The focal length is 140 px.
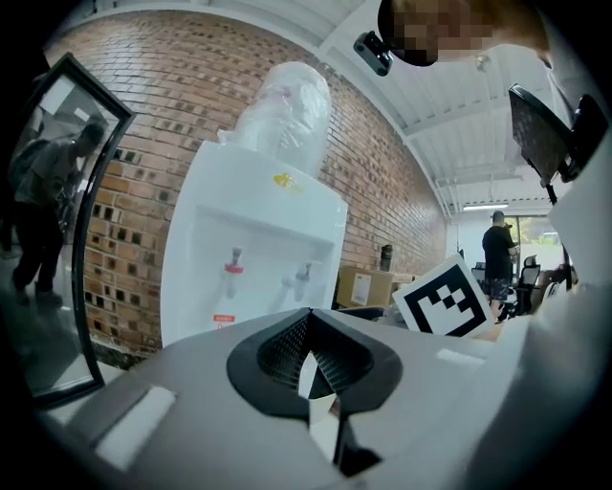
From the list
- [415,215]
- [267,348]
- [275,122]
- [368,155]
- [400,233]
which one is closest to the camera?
[267,348]

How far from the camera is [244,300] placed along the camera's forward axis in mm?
216

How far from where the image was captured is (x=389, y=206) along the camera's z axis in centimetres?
118.5

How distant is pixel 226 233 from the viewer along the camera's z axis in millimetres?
180

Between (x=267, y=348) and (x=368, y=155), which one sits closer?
(x=267, y=348)

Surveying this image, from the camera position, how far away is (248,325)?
7.5 cm

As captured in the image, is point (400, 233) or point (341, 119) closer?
point (341, 119)

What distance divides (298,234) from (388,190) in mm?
1295

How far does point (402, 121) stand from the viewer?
1512 millimetres

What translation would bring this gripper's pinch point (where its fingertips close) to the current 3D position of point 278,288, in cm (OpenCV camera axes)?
(-6.0, 2.9, 13.9)

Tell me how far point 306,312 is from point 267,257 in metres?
0.152

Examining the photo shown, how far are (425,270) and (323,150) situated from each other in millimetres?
2525

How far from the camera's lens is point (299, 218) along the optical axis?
0.233 m

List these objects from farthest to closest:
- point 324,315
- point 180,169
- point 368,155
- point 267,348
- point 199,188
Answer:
point 368,155, point 180,169, point 199,188, point 324,315, point 267,348

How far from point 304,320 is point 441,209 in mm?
4357

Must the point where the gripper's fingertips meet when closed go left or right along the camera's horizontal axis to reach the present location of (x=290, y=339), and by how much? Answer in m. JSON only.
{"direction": "left", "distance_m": 0.019}

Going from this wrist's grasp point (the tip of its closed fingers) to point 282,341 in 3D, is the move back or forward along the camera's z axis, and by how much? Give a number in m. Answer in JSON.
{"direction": "back", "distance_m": 0.038}

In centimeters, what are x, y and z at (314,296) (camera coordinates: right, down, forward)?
(1.3, 10.7, 27.9)

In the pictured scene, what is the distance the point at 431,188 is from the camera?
222.9cm

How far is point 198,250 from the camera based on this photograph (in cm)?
16.2

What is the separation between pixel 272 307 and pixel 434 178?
12.471ft

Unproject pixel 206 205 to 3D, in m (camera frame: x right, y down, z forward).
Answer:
(-0.130, -0.048, 0.159)

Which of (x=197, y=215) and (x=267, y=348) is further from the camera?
(x=197, y=215)

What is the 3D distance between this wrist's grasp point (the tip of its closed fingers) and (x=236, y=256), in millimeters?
119

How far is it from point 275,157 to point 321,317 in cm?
29.1

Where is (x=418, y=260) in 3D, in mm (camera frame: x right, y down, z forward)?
(1517, 248, 1694)

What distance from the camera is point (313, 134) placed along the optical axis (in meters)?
0.293
